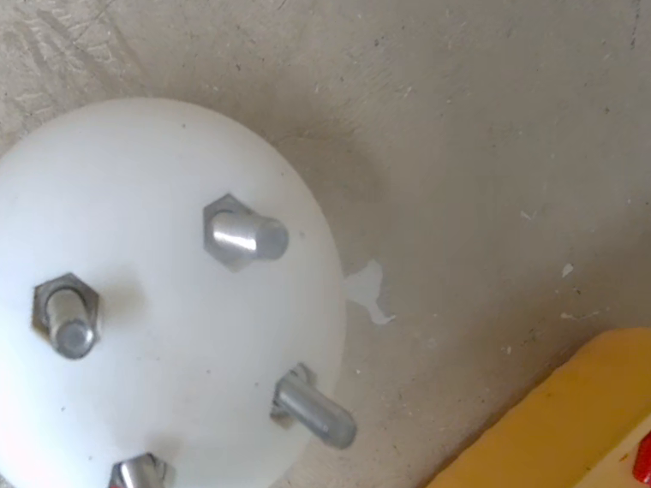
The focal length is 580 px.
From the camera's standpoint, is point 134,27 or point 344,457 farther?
point 344,457

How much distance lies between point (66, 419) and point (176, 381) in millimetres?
27

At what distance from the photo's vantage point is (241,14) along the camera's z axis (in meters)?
0.24

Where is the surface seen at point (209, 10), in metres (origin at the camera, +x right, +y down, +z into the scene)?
(-0.048, -0.087, 0.232)

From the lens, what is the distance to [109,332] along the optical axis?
4.67 inches

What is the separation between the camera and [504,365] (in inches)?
12.49

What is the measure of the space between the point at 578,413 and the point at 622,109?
0.471 feet

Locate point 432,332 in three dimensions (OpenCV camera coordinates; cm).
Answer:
(4.6, 4.0, 29.6)

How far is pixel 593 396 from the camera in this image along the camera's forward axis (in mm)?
291

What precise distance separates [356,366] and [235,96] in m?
0.13

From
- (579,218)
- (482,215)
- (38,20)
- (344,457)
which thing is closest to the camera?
(38,20)

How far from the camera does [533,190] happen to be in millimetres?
316

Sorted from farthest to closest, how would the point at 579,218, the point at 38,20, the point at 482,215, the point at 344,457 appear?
the point at 579,218, the point at 482,215, the point at 344,457, the point at 38,20

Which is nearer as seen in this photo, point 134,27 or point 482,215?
point 134,27

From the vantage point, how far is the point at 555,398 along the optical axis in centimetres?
30.3

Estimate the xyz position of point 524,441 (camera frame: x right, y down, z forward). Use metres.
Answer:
(0.083, 0.083, 0.287)

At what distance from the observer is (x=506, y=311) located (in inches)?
12.40

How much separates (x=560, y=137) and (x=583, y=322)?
0.09 m

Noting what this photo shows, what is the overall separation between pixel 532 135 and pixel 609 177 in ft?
0.17

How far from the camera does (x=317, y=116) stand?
25.8 cm

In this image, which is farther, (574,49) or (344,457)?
(574,49)

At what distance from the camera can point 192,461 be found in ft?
0.43
